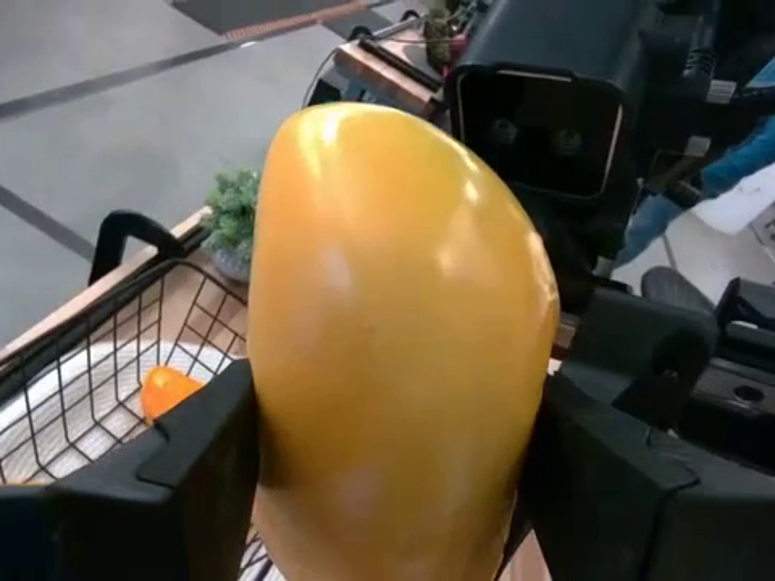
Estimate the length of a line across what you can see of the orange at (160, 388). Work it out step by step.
Physical size ≈ 4.3 cm
Endpoints: (141, 403), (183, 372)
Apparent size = √((183 − 141)² + (403 − 372)²) = 52 px
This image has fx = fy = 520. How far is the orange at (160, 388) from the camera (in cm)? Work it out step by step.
Distance from the camera = focal length × physical size ÷ apparent size = 520 × 4.3 ÷ 52 = 43.0 cm
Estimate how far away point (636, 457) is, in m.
0.066
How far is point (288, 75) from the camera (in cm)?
341.7
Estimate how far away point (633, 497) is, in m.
0.065
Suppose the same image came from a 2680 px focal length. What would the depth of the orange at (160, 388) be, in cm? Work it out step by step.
Distance from the camera = focal length × physical size ÷ apparent size = 2680 × 4.3 ÷ 52 = 221.6 cm
